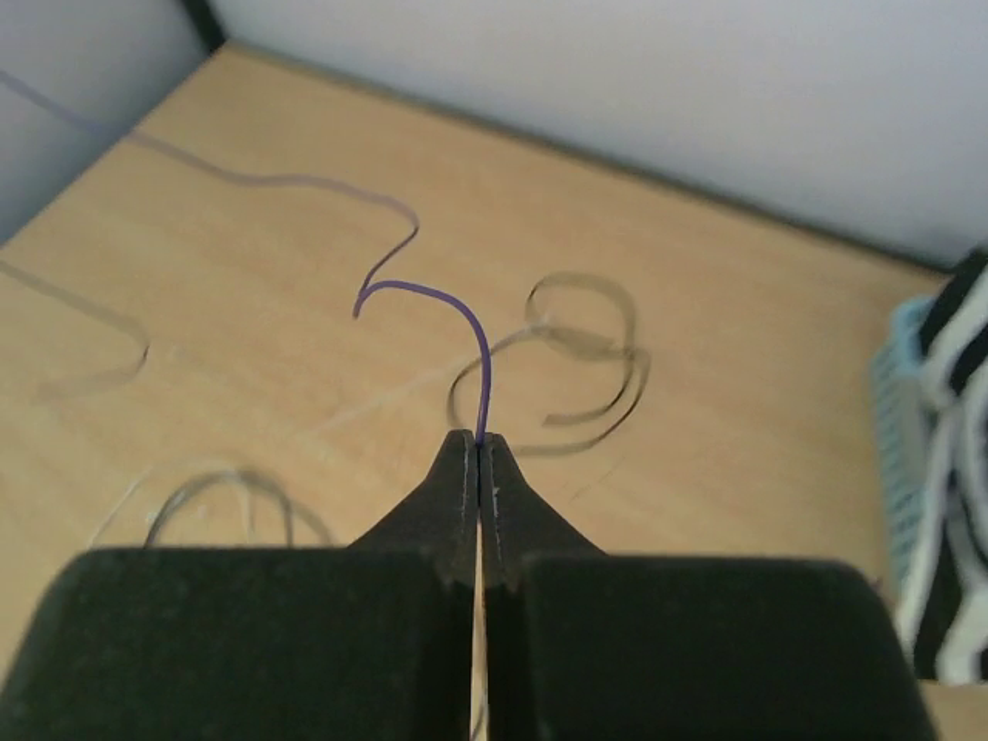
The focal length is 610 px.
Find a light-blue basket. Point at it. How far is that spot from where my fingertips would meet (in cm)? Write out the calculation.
Where the fingertips would meet: pixel (474, 447), depth ≈ 14.9 cm
Light-blue basket: pixel (903, 425), depth ≈ 41.1 cm
Forward = object depth - fingertip depth = 41.1 - 14.9 = 26.2 cm
Right of the fingertips ≈ 28.3 cm
Down from the fingertips ≈ 1.7 cm
Straight-line distance = sqrt(forward^2 + right^2 + down^2) = sqrt(26.2^2 + 28.3^2 + 1.7^2) = 38.6 cm
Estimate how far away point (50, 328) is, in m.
0.63
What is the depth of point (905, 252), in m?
0.58
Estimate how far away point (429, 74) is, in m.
0.72
